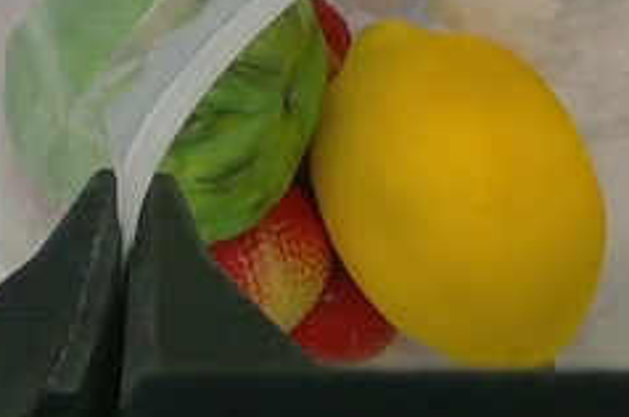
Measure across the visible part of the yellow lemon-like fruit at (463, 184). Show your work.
Physical span ~ 7.3 cm
Endpoints: (419, 340), (502, 48)
Span in the image = sqrt((502 - 419)**2 + (340 - 48)**2) = 304 px
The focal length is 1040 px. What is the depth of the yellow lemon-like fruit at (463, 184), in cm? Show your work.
Depth = focal length * physical span / span in the image = 1040 * 7.3 / 304 = 25.0 cm
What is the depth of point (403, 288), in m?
0.238
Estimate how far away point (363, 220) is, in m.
0.240
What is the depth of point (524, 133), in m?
0.235
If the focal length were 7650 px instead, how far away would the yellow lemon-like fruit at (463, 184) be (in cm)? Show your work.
Depth = focal length * physical span / span in the image = 7650 * 7.3 / 304 = 183.7 cm
